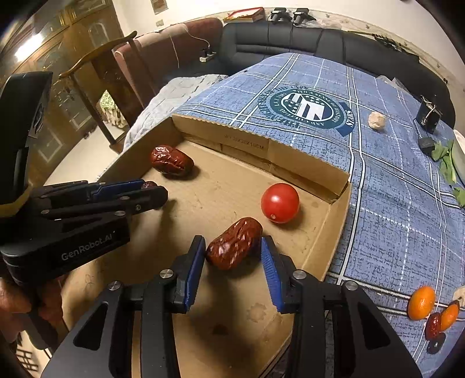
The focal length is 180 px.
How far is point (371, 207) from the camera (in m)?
0.131
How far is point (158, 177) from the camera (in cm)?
18.1
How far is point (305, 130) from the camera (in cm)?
19.2
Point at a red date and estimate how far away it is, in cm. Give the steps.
Location: (234, 246)
Edges: (224, 231), (247, 256)
Size in the image = sqrt((247 - 224)^2 + (256 - 231)^2) = 34 px
Physical size ≈ 2.2 cm
Depth = focal length * physical size / size in the image = 180 * 2.2 / 34 = 11.6 cm
